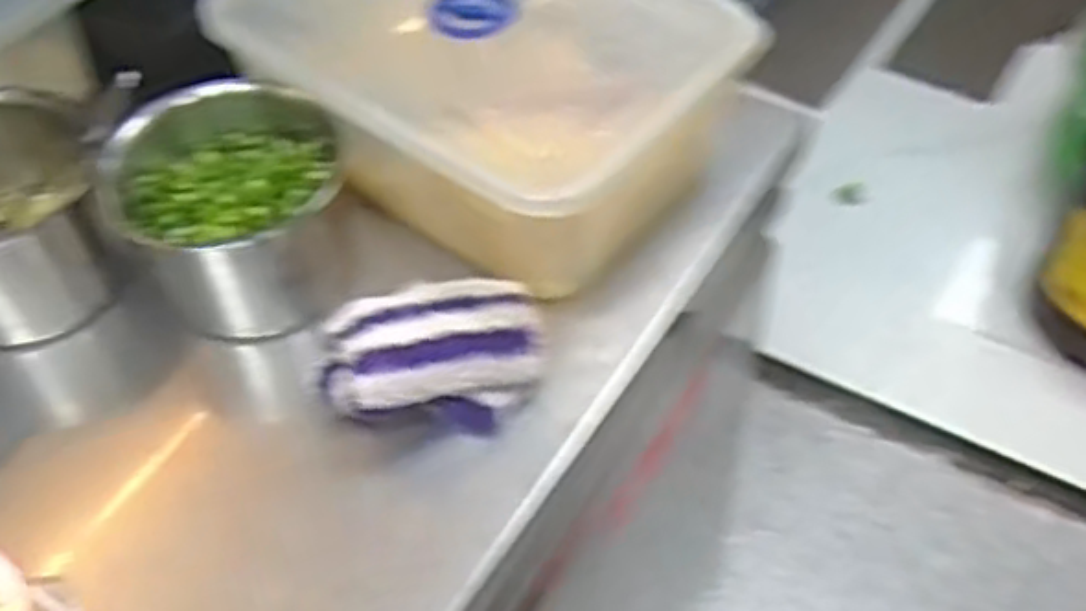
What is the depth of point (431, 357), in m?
0.601
